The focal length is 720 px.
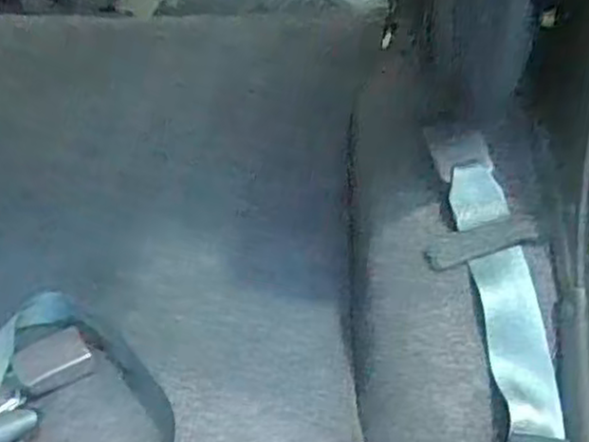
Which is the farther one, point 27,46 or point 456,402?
point 27,46

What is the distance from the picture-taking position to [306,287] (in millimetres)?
810

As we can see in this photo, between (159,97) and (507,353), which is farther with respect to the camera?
(159,97)

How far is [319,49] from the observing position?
4.064 feet

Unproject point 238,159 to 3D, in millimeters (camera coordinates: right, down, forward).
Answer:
(-81, -87, 1039)

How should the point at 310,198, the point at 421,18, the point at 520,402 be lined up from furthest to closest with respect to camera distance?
the point at 310,198, the point at 421,18, the point at 520,402

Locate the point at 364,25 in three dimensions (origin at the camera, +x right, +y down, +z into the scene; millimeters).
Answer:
(117, -332, 1274)

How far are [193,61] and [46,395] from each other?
758 mm

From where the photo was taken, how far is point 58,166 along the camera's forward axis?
3.541 feet

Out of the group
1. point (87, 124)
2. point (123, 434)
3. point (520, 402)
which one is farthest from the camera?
point (87, 124)

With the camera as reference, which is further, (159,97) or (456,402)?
(159,97)

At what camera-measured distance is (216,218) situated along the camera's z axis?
92.0cm

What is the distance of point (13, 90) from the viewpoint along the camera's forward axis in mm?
1238

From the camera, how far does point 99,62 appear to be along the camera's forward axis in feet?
4.22

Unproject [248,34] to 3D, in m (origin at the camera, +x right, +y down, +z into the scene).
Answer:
(-0.086, -0.337, 1.335)

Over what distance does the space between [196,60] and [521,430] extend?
0.92 metres

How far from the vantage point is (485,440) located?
58.3 centimetres

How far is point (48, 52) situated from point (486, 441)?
1.05 meters

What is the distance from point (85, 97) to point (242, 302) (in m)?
0.59

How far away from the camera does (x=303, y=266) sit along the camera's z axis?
0.83 metres

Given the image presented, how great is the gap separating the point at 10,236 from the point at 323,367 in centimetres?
45.2

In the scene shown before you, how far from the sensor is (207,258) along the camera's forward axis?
0.87 meters

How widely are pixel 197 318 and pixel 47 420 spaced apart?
19.3 centimetres
